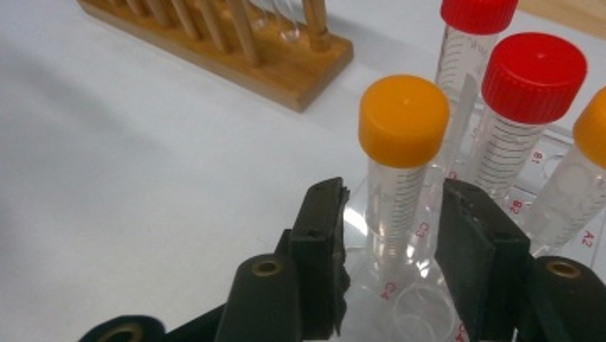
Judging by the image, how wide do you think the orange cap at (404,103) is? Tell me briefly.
Something like 20 mm.
